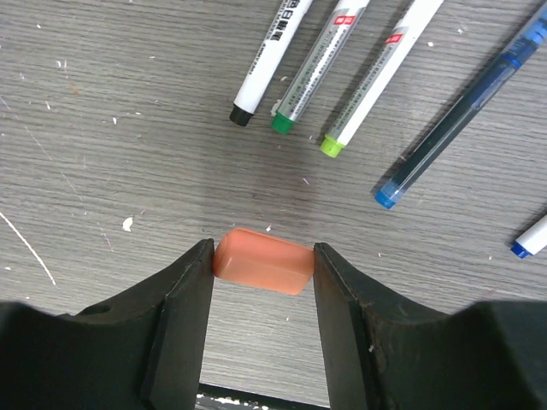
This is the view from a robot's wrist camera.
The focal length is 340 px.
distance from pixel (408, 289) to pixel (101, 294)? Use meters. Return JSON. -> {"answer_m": 0.185}
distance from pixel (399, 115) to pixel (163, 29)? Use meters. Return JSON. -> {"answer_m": 0.113}
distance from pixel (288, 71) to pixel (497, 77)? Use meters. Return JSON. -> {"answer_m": 0.085}
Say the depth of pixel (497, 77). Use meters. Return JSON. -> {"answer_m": 0.134}
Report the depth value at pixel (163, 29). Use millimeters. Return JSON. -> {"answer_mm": 148}
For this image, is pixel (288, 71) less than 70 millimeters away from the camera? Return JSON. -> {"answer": false}
